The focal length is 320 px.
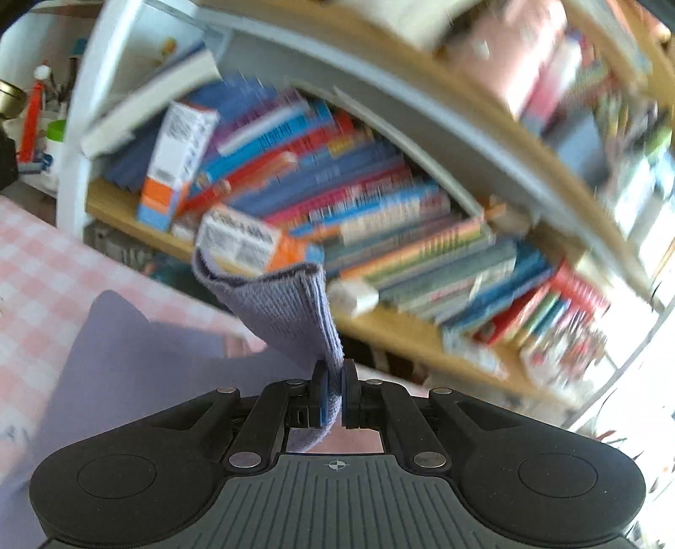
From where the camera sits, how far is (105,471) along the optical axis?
0.045 m

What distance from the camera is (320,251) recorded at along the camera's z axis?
0.380m

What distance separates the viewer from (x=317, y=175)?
0.345 metres

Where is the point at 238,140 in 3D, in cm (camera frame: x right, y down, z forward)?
(-11.3, -17.1, 31.8)

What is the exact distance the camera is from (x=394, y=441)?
6.8 centimetres

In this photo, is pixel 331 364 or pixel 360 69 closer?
pixel 331 364

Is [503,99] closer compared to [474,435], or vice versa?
[474,435]

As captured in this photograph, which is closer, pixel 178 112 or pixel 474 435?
pixel 474 435

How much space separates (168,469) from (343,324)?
31.6 cm

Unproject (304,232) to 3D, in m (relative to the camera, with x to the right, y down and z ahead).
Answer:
(-0.042, -0.072, 0.378)

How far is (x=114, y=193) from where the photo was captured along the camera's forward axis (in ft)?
1.066

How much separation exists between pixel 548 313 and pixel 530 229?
162 mm

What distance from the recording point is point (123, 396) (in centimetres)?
18.3

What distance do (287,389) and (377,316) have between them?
0.313 m

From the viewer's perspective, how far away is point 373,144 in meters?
0.327

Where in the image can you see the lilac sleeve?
(287,308)

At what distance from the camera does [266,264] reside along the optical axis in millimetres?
337

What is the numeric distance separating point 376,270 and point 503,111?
0.248 meters
